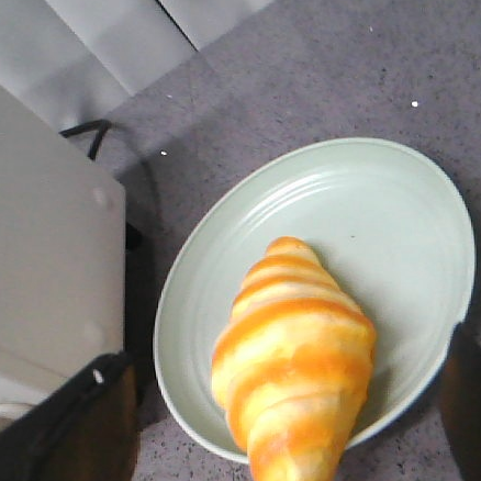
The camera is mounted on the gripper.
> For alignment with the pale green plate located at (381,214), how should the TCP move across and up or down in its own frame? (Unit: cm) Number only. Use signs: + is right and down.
5.8, 2.6
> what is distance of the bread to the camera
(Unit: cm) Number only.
23.1
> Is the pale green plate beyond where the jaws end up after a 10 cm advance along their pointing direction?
Yes.
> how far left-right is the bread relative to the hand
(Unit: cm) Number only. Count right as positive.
0.4
